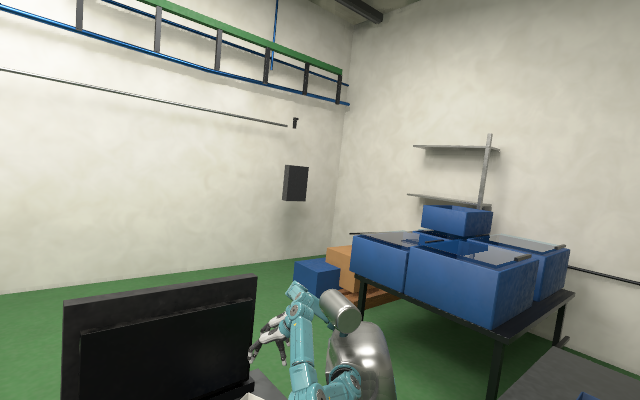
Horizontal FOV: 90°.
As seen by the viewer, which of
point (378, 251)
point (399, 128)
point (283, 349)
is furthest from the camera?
point (399, 128)

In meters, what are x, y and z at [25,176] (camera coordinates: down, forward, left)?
(-0.281, 3.875, 3.527)

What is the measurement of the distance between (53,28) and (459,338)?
6153 mm

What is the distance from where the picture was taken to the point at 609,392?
6.297 ft

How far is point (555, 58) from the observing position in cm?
416.7

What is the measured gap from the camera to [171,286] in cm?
119.7

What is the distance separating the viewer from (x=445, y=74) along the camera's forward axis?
5.31m

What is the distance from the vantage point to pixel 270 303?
14.456ft

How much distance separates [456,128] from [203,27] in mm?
4232

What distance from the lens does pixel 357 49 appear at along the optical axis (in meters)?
6.81

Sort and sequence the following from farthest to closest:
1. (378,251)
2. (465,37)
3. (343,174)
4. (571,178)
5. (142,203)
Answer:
(343,174), (465,37), (142,203), (571,178), (378,251)

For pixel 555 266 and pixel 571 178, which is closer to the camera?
pixel 555 266

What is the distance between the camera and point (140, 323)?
107.5 cm

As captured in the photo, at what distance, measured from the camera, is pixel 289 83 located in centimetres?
606.1

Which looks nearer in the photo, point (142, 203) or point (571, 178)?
point (571, 178)

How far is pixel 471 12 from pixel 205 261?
229.73 inches

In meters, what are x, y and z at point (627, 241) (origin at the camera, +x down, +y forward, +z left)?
(0.465, 3.627, -3.447)

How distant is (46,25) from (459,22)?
5652mm

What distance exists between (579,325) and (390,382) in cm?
404.0

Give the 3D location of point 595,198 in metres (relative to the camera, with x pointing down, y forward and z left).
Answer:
(-0.018, 3.843, -3.272)

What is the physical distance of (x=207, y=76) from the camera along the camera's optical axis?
508.1 centimetres

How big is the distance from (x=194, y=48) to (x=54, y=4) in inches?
64.57

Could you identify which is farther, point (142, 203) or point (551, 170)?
point (142, 203)
